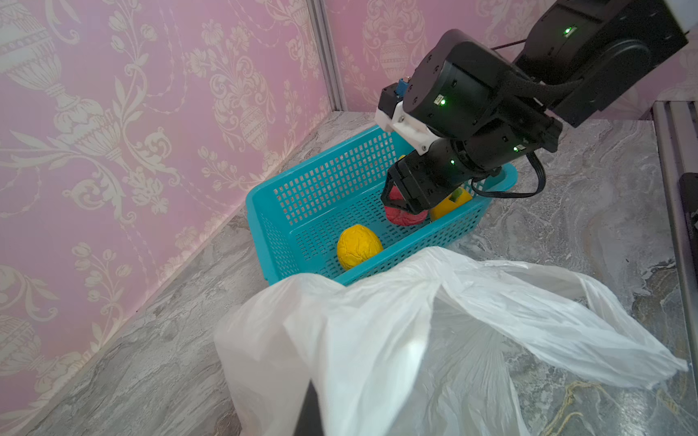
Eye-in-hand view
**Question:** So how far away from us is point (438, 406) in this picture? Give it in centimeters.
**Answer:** 28.9 centimeters

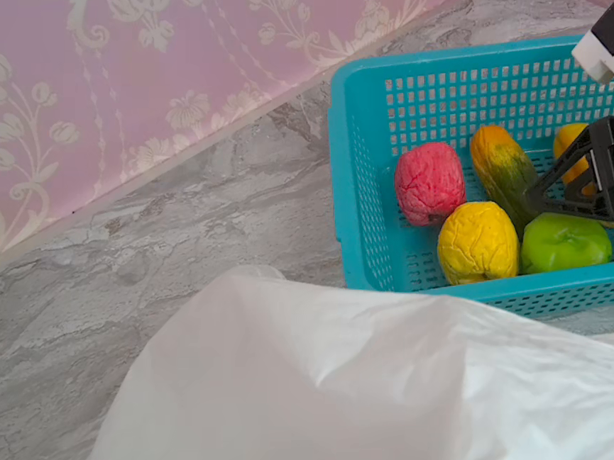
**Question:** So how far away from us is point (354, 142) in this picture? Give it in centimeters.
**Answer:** 42.5 centimeters

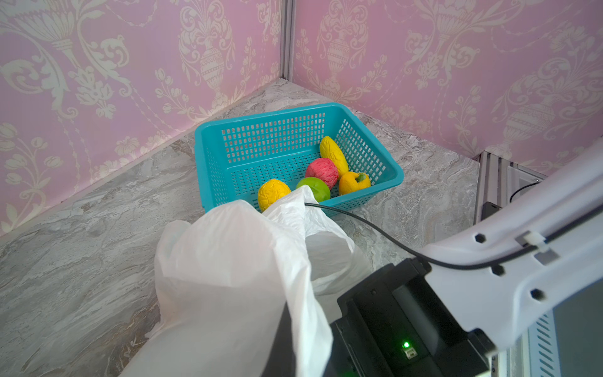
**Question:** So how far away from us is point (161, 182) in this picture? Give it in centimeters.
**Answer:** 47.0 centimeters

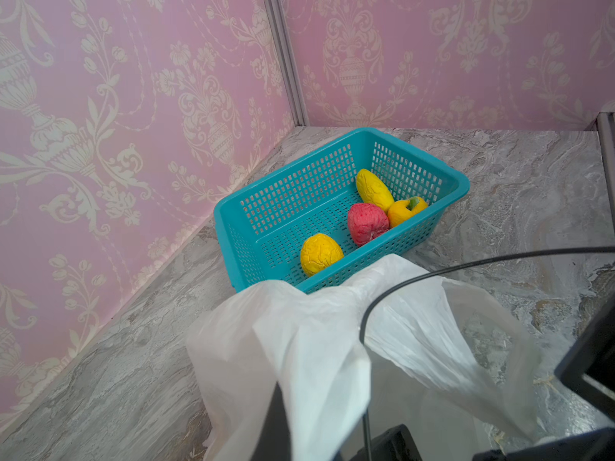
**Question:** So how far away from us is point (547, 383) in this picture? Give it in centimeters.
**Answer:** 29.2 centimeters

